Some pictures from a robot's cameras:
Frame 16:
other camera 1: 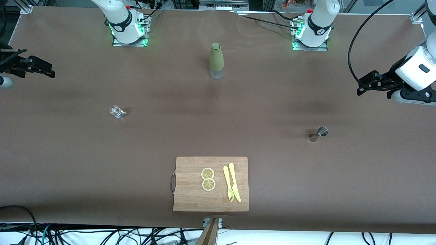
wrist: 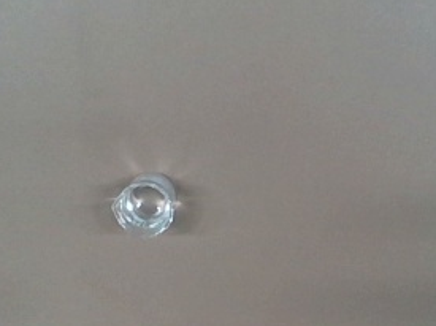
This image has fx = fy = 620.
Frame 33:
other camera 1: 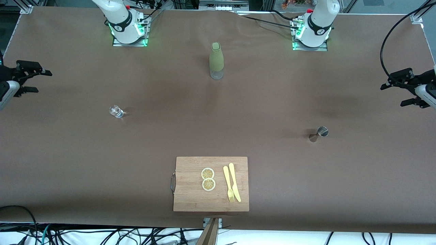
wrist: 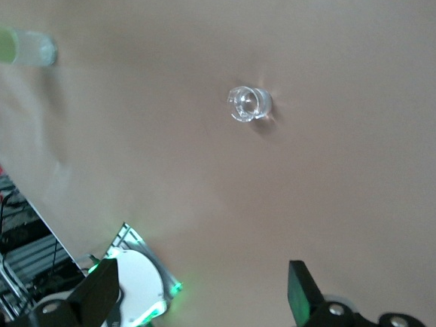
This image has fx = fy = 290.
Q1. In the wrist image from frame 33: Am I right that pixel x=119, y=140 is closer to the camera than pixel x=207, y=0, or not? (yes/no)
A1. no

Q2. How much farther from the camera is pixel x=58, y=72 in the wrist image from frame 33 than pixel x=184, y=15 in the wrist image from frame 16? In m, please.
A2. 0.136 m

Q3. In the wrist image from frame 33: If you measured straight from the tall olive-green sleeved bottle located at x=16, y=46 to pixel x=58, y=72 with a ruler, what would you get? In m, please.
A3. 0.094 m

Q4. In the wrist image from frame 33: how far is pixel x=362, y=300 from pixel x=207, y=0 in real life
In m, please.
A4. 0.532 m

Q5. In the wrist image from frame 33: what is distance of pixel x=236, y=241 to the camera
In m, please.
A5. 0.536 m

